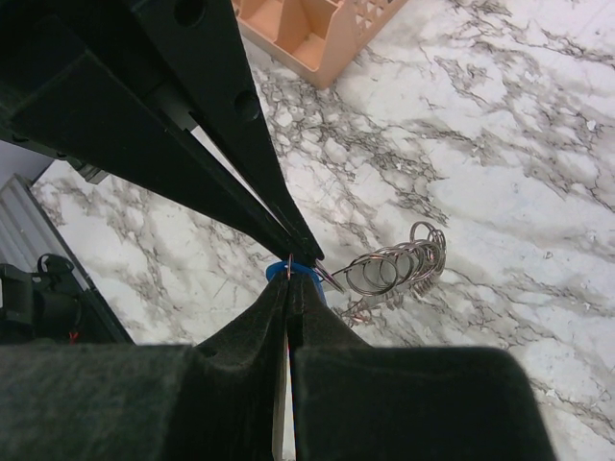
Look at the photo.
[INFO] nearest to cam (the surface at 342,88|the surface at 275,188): The surface at 275,188.
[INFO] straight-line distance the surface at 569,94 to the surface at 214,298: 0.479 meters.
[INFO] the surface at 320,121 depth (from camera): 0.500 meters.
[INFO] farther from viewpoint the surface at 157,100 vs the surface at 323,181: The surface at 323,181.
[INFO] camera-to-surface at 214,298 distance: 0.483 meters.
